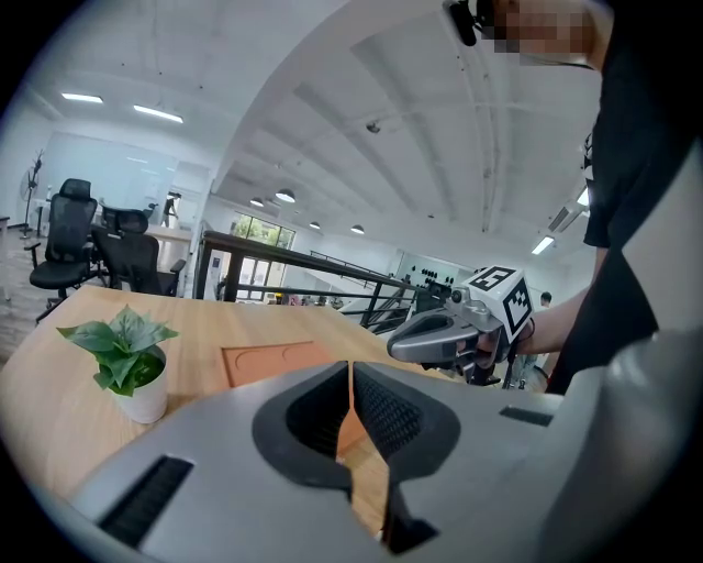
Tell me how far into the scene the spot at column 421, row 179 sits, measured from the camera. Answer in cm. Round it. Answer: Around 360 centimeters.
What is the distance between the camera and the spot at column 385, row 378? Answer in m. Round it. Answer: Around 0.08 meters.
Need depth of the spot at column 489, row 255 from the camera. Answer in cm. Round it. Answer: Somewhere near 447 centimeters.
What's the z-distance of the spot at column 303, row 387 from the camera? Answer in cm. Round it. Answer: It's roughly 7 centimeters from the lens.
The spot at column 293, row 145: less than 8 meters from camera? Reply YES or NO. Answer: YES
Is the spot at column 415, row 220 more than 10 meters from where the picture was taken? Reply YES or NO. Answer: NO
